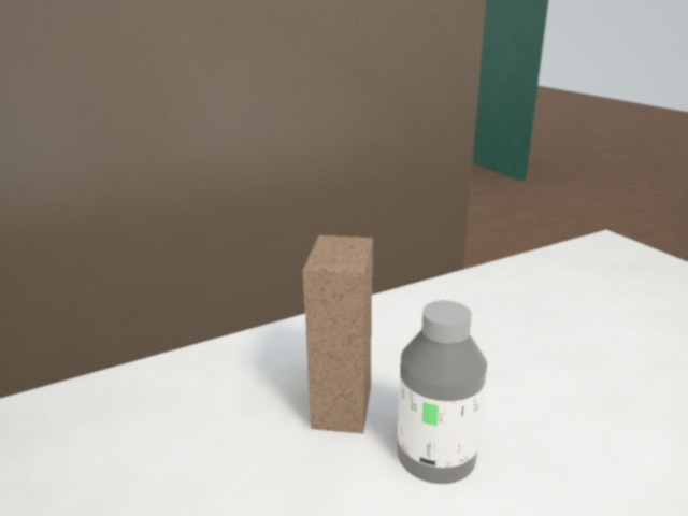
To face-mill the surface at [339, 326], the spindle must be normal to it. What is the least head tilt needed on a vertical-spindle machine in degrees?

90 degrees

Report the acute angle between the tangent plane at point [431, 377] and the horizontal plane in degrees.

58 degrees

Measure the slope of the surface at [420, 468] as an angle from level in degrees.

90 degrees

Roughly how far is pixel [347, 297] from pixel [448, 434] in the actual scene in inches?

4.2 inches

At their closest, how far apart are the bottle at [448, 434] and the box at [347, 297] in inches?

1.0 inches

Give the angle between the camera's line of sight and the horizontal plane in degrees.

25 degrees

